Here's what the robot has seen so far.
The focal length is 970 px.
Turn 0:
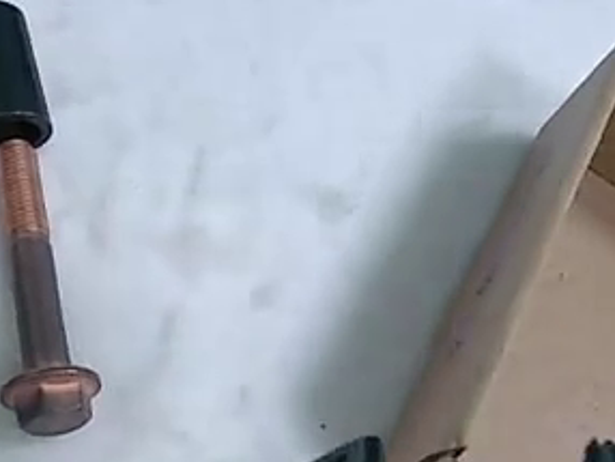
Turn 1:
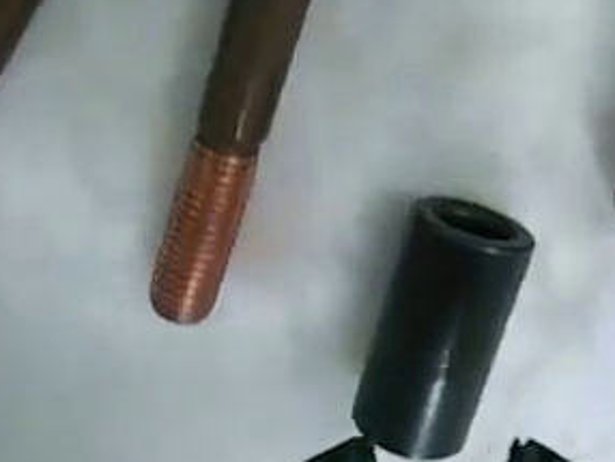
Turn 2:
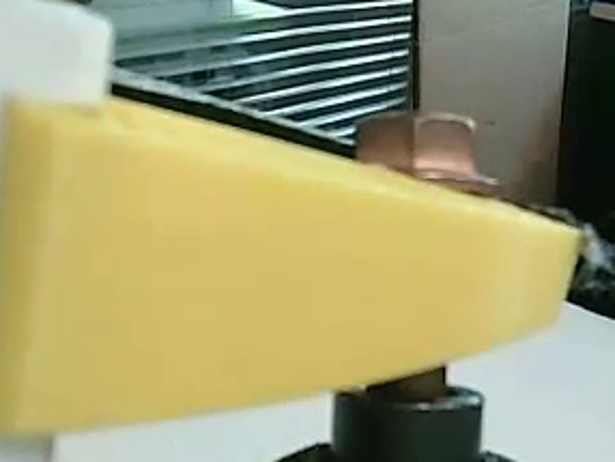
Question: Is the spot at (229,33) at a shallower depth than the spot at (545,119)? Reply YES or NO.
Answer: YES.

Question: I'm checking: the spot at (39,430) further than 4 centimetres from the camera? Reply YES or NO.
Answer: YES.

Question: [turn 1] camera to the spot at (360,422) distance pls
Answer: 14.1 centimetres.

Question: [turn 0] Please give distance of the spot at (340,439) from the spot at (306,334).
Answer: 3.0 centimetres.

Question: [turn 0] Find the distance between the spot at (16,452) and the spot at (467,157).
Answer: 16.4 centimetres.

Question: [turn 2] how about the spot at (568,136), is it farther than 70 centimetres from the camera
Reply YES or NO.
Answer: YES.

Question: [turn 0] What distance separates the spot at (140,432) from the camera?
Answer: 23.1 centimetres.

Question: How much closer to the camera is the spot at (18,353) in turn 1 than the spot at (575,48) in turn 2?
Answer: 146.4 centimetres.

